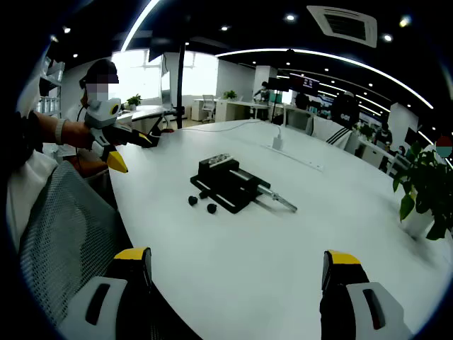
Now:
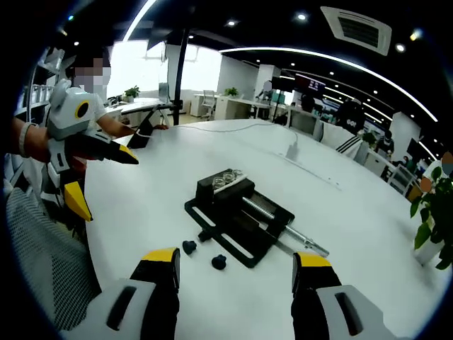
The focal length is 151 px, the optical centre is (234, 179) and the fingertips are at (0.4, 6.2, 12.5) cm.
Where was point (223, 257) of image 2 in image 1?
[214, 205]
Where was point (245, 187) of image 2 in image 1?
[232, 164]
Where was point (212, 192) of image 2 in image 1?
[209, 167]
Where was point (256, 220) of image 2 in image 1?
[239, 184]
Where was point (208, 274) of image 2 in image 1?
[204, 216]
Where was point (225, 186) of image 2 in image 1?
[217, 163]
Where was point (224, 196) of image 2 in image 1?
[216, 169]
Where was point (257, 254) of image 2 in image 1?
[239, 205]
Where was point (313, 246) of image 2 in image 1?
[280, 199]
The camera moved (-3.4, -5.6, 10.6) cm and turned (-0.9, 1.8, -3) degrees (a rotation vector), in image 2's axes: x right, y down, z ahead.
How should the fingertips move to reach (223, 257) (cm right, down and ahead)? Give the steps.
Same point in image 1: (214, 205)
Lens distortion: too large to triangulate
Depth by eye ≈ 16.8 cm
Right of the camera ≈ -1.4 cm
Down from the camera ≈ 9.6 cm
Offset = (right, down, depth) - fingertips = (-1.4, 9.6, 16.8) - (0.4, 6.2, 12.5) = (-1.8, 3.4, 4.3) cm
Between the fingers? no
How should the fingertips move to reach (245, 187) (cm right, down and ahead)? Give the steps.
Same point in image 1: (232, 164)
Lens distortion: small
Corrected for the turn = (232, 164) rotated by (0.9, -1.8, 3) degrees = (228, 161)
Disparity in y = 161 - 187 = -26 px
Pixels from centre = 161 - 179 = -18 px
Depth = (focal length · move down - pixels from centre · move ahead) / disparity = (151 · (-5.6) - (-18) · 10.6) / (-26) = (-845.6 - (-190.8)) / (-26) = -654.8 / (-26) = 25.2 cm
Right of the camera ≈ 2.0 cm
Down from the camera ≈ 1.3 cm
Offset = (right, down, depth) - fingertips = (2.0, 1.3, 25.2) - (0.4, 6.2, 12.5) = (1.6, -4.9, 12.7) cm
Between the fingers? no
